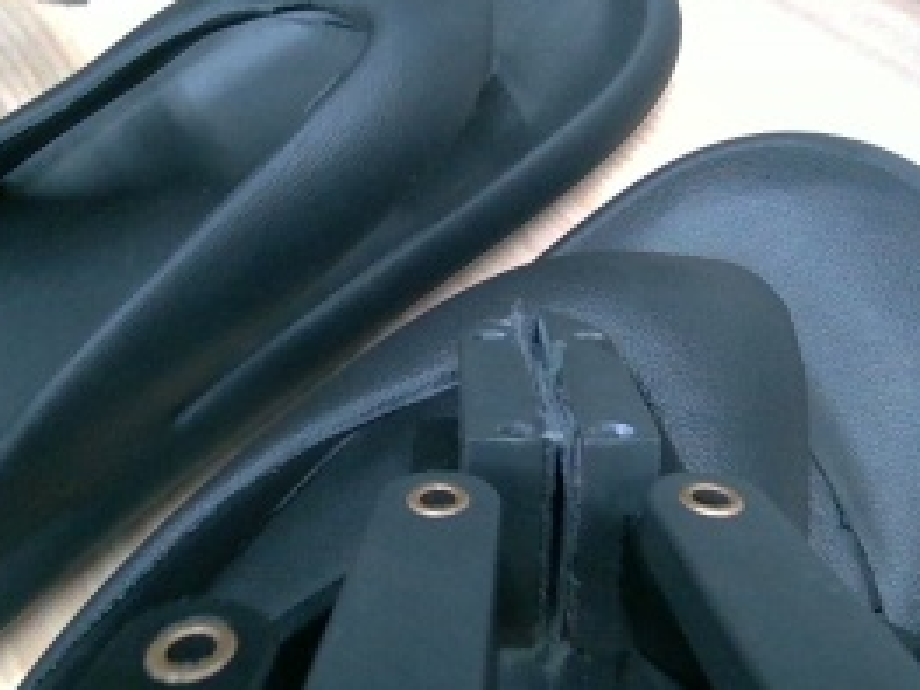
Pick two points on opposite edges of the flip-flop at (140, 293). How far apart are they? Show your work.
Physical span: about 8.2 cm
Edge pixels: (5, 119), (243, 426)
Span in pixels = sqrt((243 - 5)^2 + (426 - 119)^2) = 388 px
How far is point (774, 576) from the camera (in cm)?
6.1
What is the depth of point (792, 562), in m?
0.06
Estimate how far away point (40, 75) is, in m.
0.25
